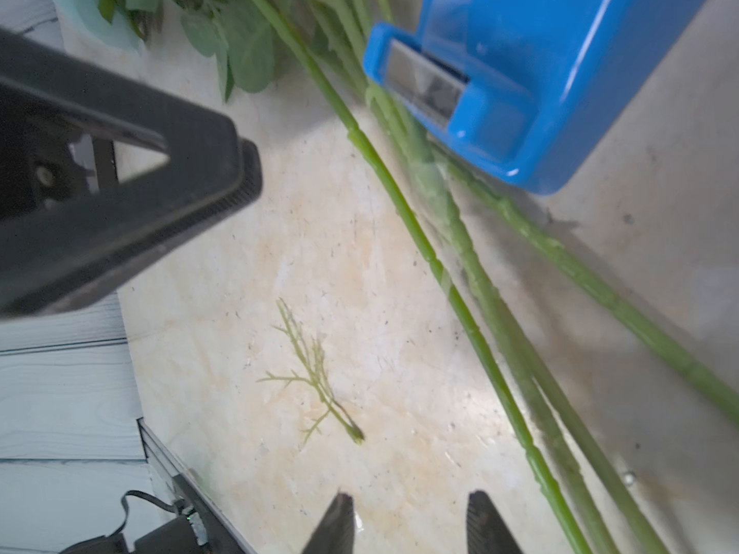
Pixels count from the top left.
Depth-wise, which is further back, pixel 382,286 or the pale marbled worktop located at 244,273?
pale marbled worktop located at 244,273
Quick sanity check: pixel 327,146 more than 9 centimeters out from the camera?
Yep.
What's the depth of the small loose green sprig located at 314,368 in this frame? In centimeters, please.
21.0
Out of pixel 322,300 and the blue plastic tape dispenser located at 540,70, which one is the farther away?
pixel 322,300
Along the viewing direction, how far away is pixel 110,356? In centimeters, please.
58.6
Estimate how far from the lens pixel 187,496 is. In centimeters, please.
45.5
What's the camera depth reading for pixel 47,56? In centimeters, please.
8.2
